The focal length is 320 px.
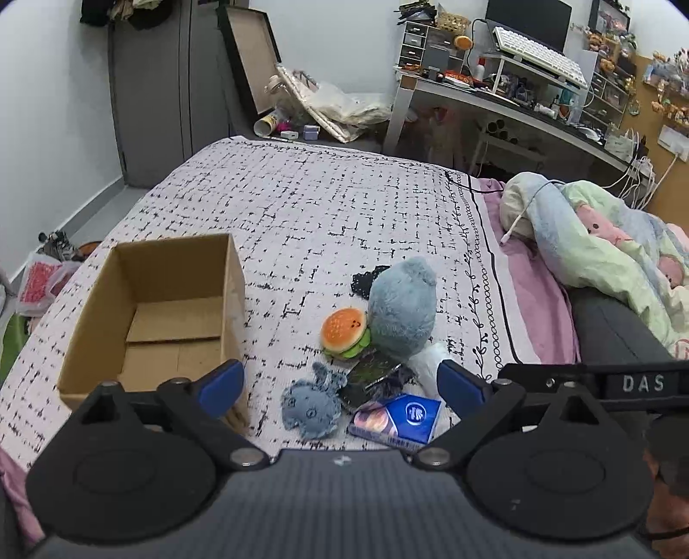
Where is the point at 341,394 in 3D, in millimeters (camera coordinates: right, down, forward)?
(0, 96, 278)

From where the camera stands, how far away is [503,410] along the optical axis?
0.245 ft

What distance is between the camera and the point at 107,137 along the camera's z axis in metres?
1.177

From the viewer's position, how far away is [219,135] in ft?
4.081

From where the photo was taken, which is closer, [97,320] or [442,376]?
[442,376]

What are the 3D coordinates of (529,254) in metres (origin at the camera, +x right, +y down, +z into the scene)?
(0.359, -0.062, 0.535)

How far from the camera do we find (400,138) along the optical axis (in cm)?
92.0

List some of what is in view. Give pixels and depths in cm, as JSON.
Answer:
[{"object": "whale", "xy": [312, 406], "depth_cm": 27.0}, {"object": "tissue pack", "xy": [398, 419], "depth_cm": 25.2}, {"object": "bed", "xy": [302, 207], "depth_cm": 54.1}, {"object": "box", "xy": [172, 301], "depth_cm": 36.6}, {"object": "burger", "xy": [347, 333], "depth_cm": 31.5}, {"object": "plush", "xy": [403, 310], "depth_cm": 29.8}]

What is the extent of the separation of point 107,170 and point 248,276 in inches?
59.08

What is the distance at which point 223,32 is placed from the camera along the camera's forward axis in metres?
0.675

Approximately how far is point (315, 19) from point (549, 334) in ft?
4.042

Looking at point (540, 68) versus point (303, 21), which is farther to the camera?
point (303, 21)

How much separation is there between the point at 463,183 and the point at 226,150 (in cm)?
58.9

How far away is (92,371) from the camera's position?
228mm

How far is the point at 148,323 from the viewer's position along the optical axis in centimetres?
33.7

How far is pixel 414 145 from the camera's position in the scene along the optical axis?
1030 millimetres

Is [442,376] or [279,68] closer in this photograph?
[442,376]

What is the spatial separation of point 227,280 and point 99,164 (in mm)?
1563
